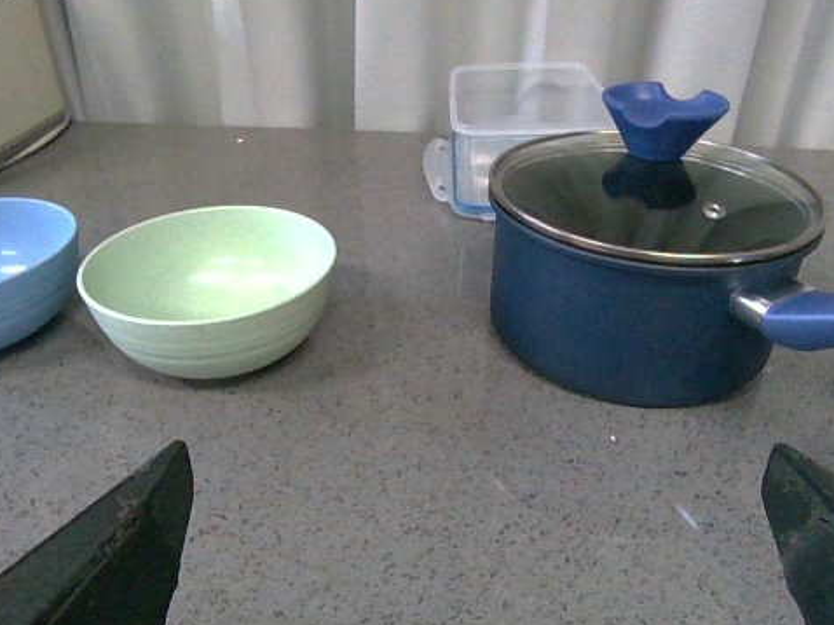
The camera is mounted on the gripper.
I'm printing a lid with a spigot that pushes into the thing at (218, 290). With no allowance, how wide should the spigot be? 12.8 cm
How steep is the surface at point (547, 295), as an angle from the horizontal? 85 degrees
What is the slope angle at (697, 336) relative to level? 85 degrees
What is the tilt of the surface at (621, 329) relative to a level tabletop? 85 degrees
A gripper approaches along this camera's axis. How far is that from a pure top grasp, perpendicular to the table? 58 degrees
